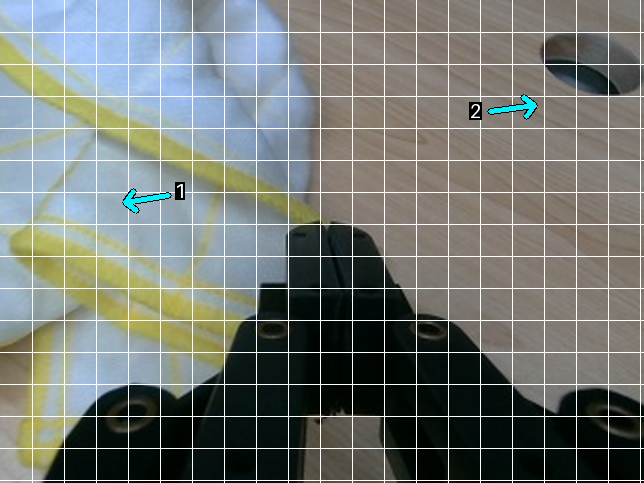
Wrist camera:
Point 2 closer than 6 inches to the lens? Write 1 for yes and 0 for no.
0
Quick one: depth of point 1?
4.5 inches.
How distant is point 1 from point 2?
7.6 inches.
